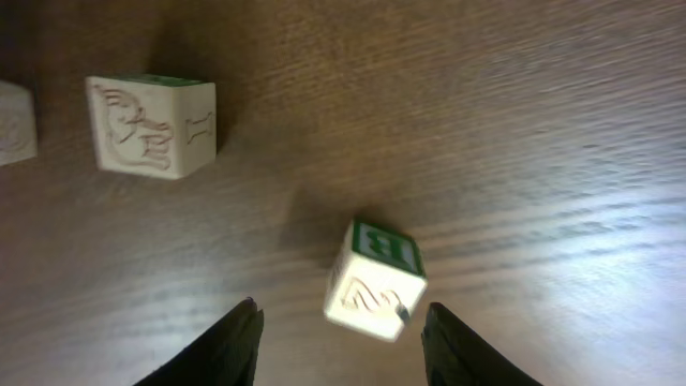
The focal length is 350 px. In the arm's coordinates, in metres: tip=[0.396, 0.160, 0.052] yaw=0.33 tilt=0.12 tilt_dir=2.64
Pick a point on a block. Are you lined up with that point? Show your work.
Block: pixel (153, 112)
Where the gripper would land: (347, 261)
Offset right in the picture ≈ -0.062 m
Offset up in the picture ≈ 0.052 m
Picture right, in the arm's axes = (cos(yaw), sin(yaw)) = (cos(0.33), sin(0.33)) = (0.946, 0.324)
Picture up, in the arm's axes = (-sin(yaw), cos(yaw)) = (-0.324, 0.946)
Move = offset right × picture right + offset up × picture up = -0.062 × (0.946, 0.324) + 0.052 × (-0.324, 0.946) = (-0.075, 0.029) m
Goal = tip + move = (0.396, 0.160) + (-0.075, 0.029) = (0.321, 0.189) m
Distance to move = √((-0.075)² + 0.029²) = 0.080 m
Lined up (within 0.02 m)? 0.080 ≥ 0.02, so no
